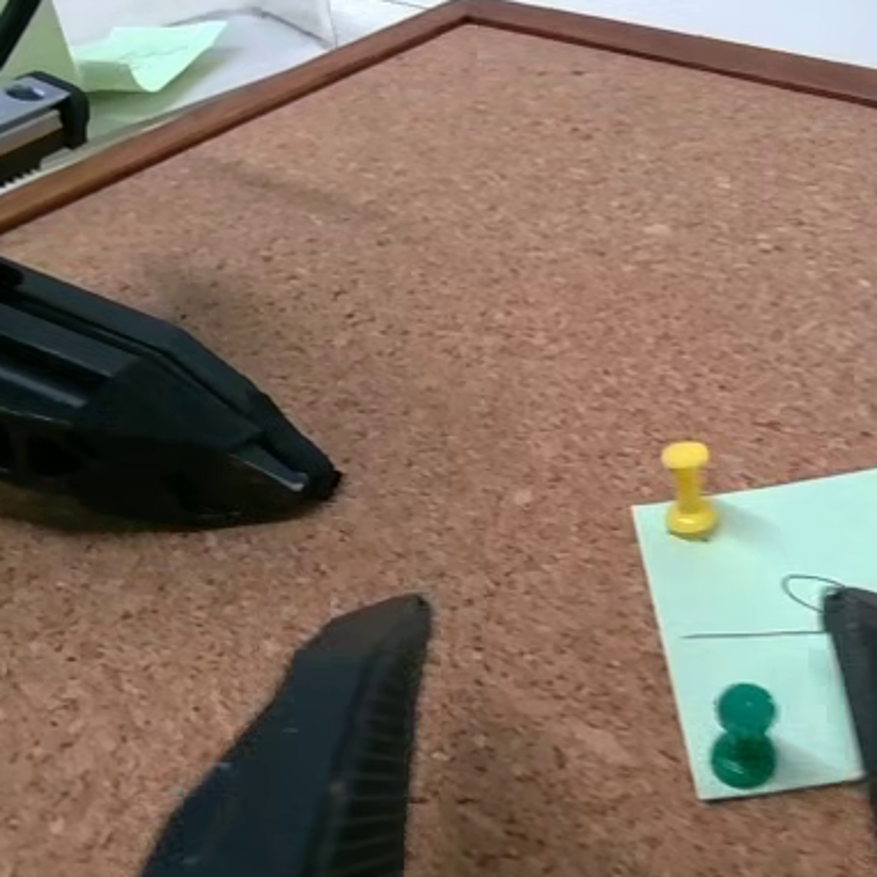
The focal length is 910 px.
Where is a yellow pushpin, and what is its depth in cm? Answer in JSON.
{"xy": [687, 487], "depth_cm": 13.1}
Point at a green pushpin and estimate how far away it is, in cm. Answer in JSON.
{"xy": [742, 738], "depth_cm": 10.1}
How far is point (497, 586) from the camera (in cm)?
13.3
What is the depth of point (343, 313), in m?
0.189
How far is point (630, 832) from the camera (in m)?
0.105
